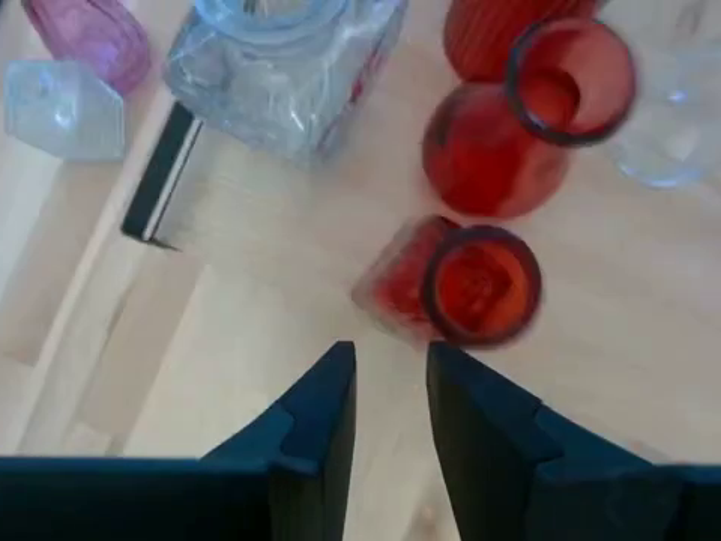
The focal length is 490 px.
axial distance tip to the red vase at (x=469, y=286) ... 3.5 centimeters
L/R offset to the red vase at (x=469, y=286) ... Right by 2.6 centimeters
